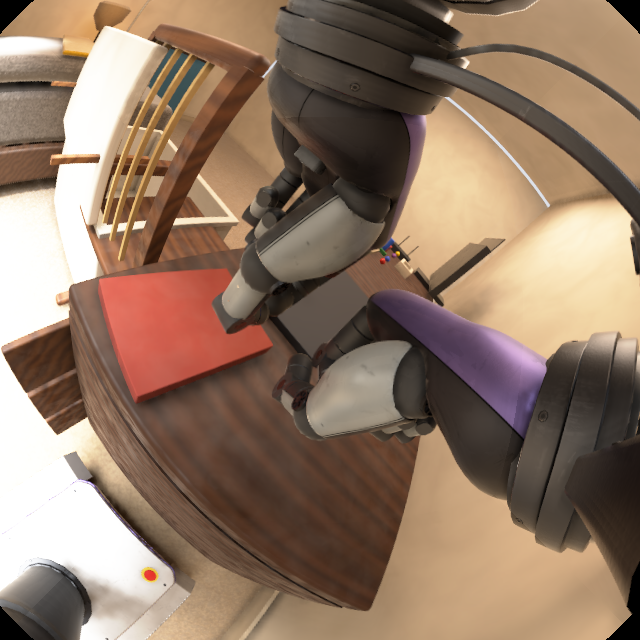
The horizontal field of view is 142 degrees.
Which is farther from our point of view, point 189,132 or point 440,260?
point 440,260

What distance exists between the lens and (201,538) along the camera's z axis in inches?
13.67

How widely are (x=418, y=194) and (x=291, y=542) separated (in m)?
3.579

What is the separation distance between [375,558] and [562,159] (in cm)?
300.0

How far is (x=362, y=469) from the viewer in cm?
38.4

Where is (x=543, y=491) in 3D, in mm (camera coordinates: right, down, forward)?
(70, 53, 46)

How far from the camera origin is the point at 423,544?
1.699 ft

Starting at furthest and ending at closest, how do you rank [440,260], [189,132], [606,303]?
[440,260] → [606,303] → [189,132]

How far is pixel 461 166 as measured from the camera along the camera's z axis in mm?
2575

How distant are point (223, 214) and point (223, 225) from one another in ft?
0.317

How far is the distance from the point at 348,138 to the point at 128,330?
285mm

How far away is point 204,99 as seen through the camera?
279.5cm

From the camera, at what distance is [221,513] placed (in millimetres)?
210

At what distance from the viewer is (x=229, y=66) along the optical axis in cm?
23.2

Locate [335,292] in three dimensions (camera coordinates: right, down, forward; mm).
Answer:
(40, -71, 666)

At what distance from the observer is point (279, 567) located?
0.681 ft

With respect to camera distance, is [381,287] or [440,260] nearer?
[381,287]

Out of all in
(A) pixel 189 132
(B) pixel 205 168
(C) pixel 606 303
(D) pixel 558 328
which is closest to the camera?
(A) pixel 189 132

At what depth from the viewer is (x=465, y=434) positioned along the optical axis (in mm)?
80

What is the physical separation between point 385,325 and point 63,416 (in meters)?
0.779

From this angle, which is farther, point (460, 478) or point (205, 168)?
point (205, 168)

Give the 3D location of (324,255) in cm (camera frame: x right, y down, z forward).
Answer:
(0.3, -3.9, 15.4)

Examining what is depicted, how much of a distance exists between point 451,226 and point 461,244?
0.267m
